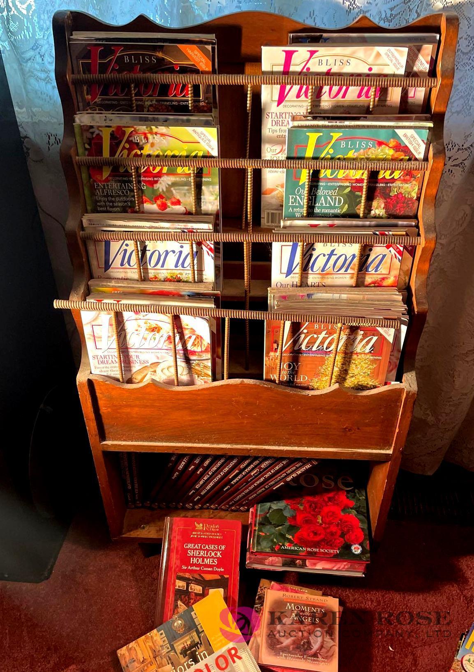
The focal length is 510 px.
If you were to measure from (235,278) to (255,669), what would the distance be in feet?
2.99

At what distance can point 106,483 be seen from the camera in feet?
4.16

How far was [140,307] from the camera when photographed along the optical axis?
3.32 feet

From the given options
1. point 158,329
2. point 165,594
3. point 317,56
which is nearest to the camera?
point 317,56

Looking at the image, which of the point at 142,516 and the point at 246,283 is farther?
the point at 142,516

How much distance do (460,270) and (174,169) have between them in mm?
846

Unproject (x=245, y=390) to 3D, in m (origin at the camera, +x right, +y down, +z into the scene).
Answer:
(0.02, 0.11, 1.08)

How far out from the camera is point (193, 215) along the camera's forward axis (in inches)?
39.8

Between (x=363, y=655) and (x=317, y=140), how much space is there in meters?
1.23

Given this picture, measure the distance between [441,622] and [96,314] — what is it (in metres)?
1.19

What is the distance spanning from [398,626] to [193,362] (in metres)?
0.90

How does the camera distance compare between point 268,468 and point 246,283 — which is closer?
point 246,283

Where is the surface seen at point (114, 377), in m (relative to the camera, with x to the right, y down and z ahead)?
(-0.27, 0.09, 1.13)

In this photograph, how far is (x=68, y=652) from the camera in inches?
50.9

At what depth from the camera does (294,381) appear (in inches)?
44.7

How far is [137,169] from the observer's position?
0.98m

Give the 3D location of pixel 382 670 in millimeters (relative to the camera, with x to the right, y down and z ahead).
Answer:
(361, 830, 1263)

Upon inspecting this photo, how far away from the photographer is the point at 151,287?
106 cm

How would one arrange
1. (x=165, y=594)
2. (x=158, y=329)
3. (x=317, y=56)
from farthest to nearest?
1. (x=165, y=594)
2. (x=158, y=329)
3. (x=317, y=56)

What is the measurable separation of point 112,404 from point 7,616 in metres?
0.74

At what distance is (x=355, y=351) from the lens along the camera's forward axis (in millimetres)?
1082

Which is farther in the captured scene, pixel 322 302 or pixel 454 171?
pixel 454 171

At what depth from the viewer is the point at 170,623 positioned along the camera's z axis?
125 centimetres
